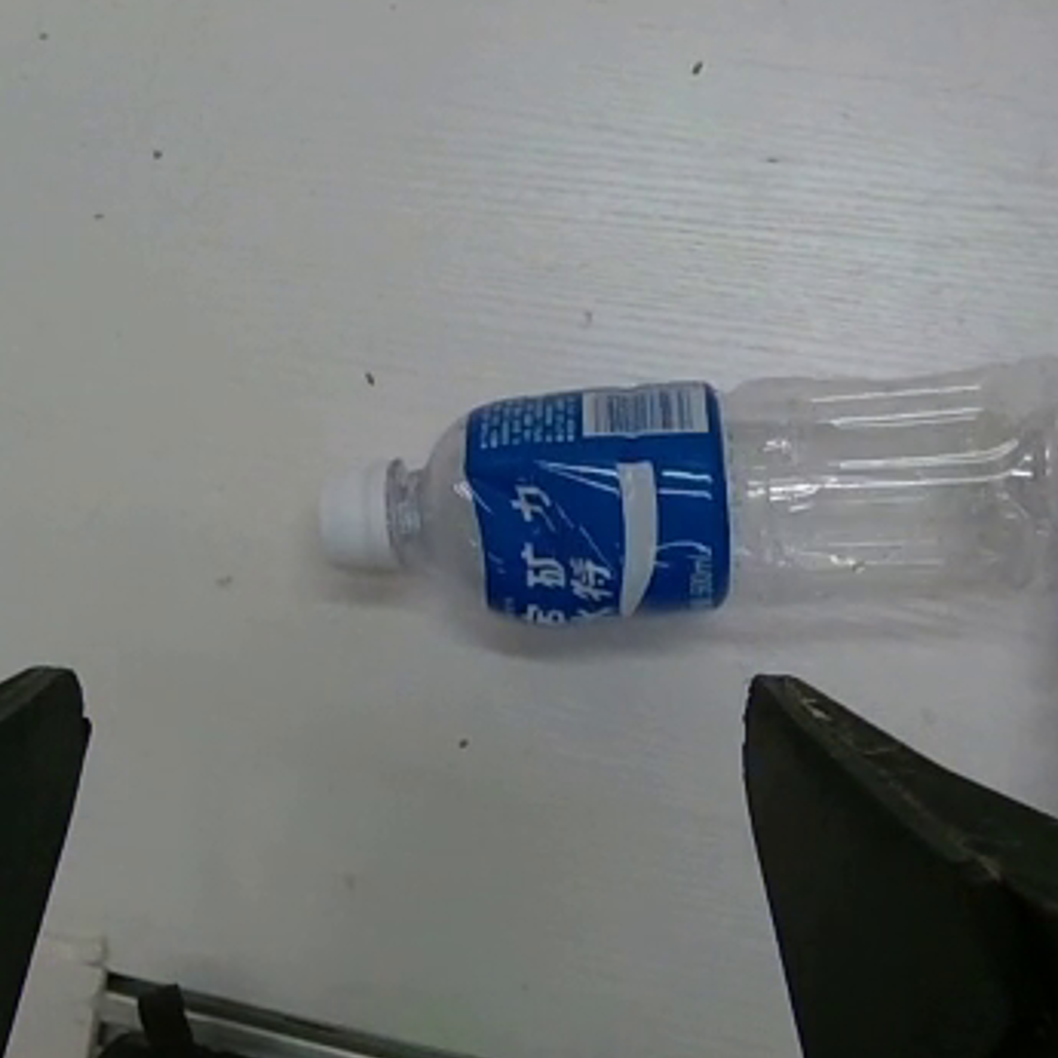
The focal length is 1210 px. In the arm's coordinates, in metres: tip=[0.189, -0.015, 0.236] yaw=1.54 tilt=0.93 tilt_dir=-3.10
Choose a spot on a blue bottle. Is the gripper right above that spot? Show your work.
Blue bottle: pixel (722, 498)
Going straight down, the gripper lands at: (512, 650)
Error right in the image ≈ 0.058 m
Error up in the image ≈ 0.041 m
Image right, in the arm's axes = (cos(yaw), sin(yaw)) = (cos(1.54), sin(1.54)) = (0.031, 1.000)
Image up, in the arm's axes = (-sin(yaw), cos(yaw)) = (-1.000, 0.031)
Move = error right × image right + error up × image up = 0.058 × (0.031, 1.000) + 0.041 × (-1.000, 0.031) = (-0.039, 0.059) m
Goal = tip + move = (0.189, -0.015) + (-0.039, 0.059) = (0.150, 0.044) m
Distance to move = √((-0.039)² + 0.059²) = 0.071 m
Lined up (within 0.02 m)? 0.071 ≥ 0.02, so no
